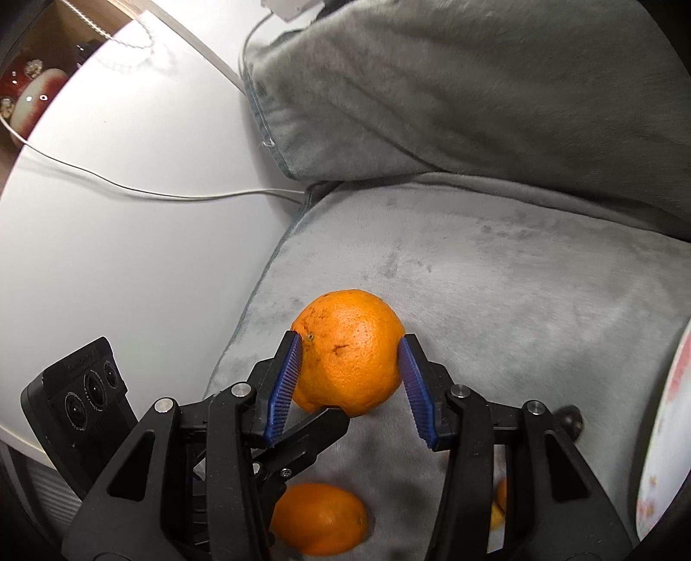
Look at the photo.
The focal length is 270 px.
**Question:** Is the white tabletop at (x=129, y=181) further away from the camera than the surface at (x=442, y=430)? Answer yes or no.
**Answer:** Yes.

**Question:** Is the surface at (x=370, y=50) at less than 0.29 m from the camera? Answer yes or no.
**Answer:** Yes.

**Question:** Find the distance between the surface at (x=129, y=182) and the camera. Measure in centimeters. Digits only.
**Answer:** 20.9

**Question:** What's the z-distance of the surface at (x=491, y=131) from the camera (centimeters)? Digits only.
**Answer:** 16.0

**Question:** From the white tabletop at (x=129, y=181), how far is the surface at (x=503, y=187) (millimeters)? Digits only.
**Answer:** 386

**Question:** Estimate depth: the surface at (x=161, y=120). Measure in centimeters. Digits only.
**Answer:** 21.3

